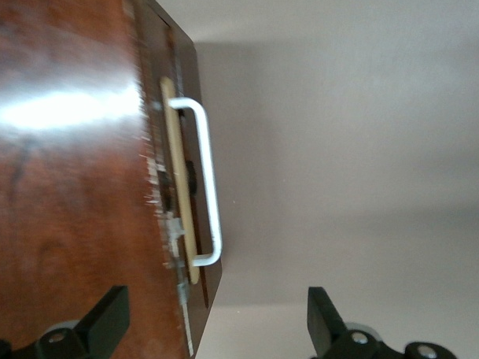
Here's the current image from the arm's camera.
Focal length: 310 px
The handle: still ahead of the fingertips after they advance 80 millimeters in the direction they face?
Yes
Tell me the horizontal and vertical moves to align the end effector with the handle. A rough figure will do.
The offset is 41 millimeters left and 131 millimeters up.
